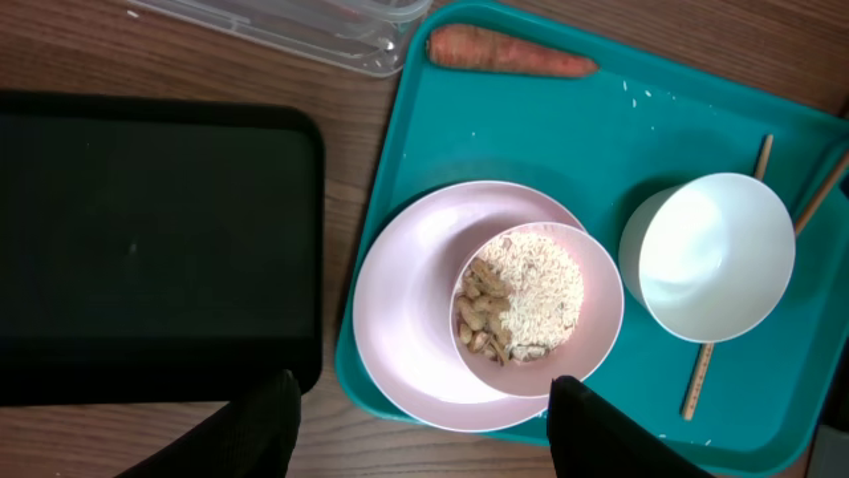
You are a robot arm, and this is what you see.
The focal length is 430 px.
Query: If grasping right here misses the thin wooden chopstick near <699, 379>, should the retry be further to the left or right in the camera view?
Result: right
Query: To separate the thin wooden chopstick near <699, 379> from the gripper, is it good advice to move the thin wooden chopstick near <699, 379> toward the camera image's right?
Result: yes
